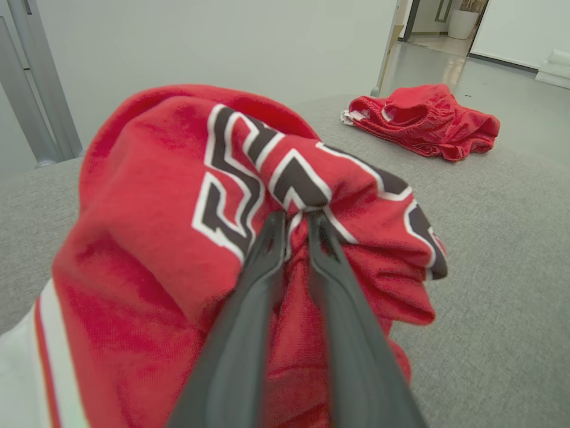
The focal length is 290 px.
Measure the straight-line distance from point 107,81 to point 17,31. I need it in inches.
5.3
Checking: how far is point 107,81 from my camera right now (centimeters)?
50.5
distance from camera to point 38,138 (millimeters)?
482
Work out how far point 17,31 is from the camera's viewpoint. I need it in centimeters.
39.6
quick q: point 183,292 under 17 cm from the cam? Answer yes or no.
yes
